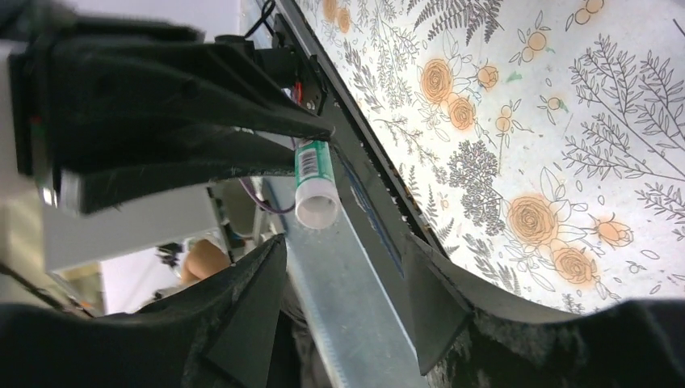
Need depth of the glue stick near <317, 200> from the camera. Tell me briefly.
14.9 cm from the camera.
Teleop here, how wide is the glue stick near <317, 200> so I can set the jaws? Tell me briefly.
About 1.8 cm across.
